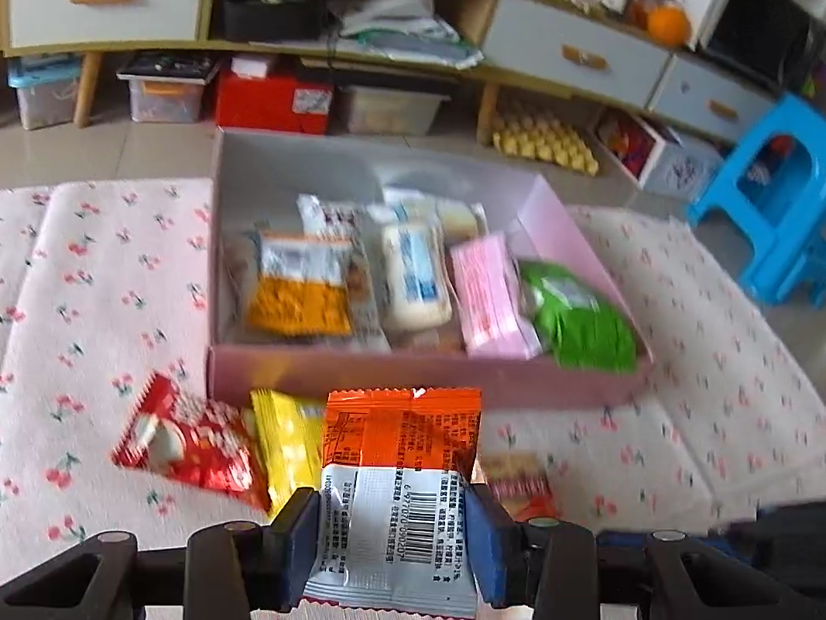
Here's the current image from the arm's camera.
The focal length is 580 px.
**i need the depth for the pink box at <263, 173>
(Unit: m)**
Maybe 0.378 meters.

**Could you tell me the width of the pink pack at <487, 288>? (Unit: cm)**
Something like 3.5 centimeters.

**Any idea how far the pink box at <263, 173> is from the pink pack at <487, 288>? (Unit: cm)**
It's about 18.0 centimeters.

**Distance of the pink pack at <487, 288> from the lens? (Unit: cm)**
I'd say 31.5 centimeters.

